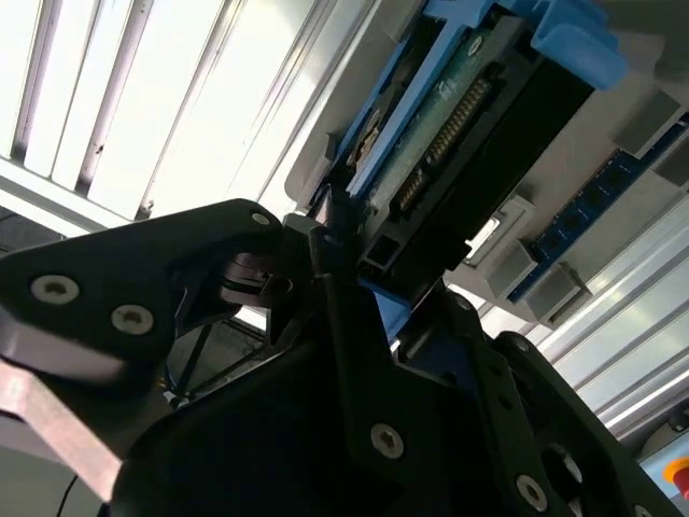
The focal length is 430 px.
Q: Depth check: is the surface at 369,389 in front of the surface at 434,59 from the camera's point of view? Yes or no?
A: Yes.
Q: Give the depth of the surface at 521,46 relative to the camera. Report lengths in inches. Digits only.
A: 3.6
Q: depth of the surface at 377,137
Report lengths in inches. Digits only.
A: 6.2
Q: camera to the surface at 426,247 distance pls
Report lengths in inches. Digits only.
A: 4.4
